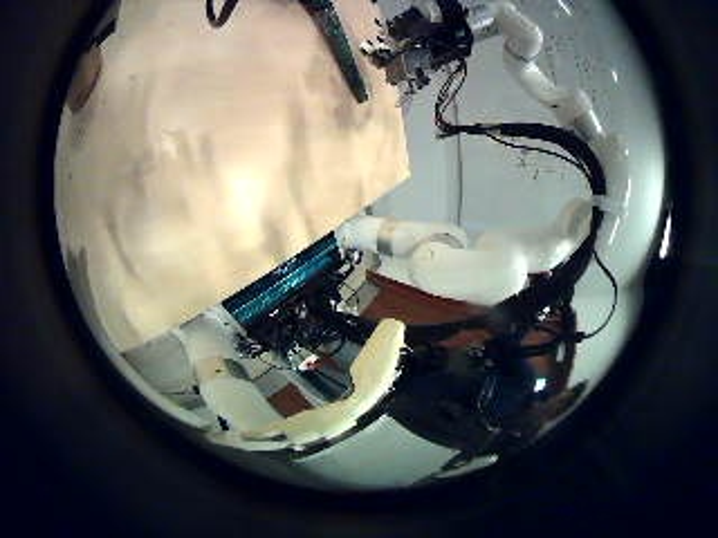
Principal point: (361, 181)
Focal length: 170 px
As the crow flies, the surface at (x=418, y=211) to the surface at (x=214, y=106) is 52 inches.
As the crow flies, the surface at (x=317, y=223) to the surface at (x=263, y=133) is 8 inches.
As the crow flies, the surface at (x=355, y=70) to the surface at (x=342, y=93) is 3 inches.
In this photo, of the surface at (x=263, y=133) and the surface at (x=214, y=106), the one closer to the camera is the surface at (x=214, y=106).
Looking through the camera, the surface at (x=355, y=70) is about 15 inches away.
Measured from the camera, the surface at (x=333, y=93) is 15 inches away.
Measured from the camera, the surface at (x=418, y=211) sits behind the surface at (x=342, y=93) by 35 inches.
